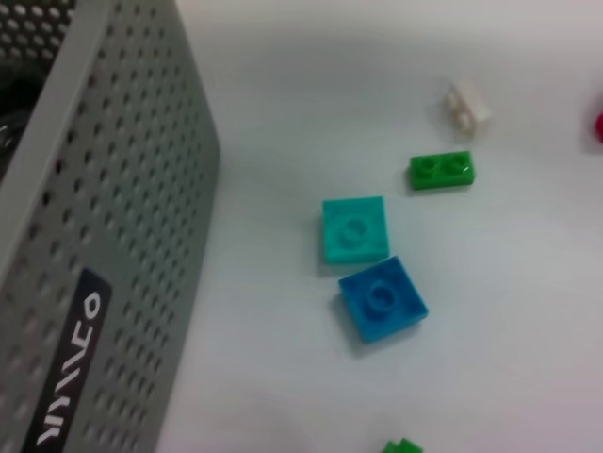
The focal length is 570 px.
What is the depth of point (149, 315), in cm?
22.4
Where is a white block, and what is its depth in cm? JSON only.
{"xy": [469, 106], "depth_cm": 31.7}
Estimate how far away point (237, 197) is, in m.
0.314
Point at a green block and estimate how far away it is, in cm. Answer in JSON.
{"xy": [442, 171], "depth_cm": 30.0}
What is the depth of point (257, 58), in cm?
36.0
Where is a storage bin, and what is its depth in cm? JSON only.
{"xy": [104, 237], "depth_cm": 18.5}
